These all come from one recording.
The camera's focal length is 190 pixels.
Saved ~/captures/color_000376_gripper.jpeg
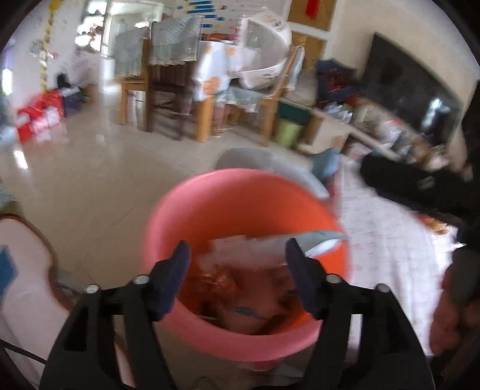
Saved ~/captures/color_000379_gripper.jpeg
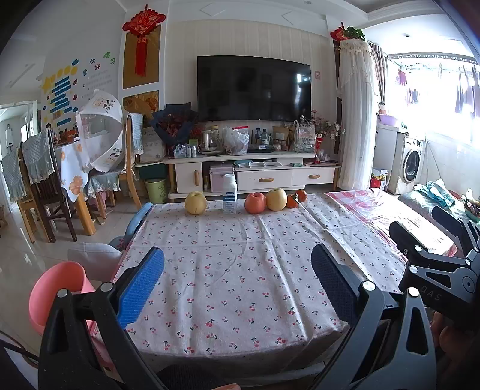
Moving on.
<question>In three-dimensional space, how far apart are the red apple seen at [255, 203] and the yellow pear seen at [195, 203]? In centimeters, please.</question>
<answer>20.3</answer>
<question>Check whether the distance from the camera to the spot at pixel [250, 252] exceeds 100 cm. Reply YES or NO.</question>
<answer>NO</answer>
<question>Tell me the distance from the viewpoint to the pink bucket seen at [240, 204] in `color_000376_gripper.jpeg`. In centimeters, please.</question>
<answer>26.9</answer>
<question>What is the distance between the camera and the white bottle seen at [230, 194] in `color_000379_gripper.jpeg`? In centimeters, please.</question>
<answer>62.0</answer>
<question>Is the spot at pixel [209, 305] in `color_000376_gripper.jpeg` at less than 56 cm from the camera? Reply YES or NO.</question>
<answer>YES</answer>
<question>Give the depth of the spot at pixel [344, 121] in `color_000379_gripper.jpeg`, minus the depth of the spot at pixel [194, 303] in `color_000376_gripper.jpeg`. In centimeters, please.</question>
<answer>145.8</answer>
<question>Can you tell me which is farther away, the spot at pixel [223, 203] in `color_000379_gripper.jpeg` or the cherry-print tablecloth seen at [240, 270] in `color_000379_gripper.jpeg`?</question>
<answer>spot at pixel [223, 203] in `color_000379_gripper.jpeg`</answer>
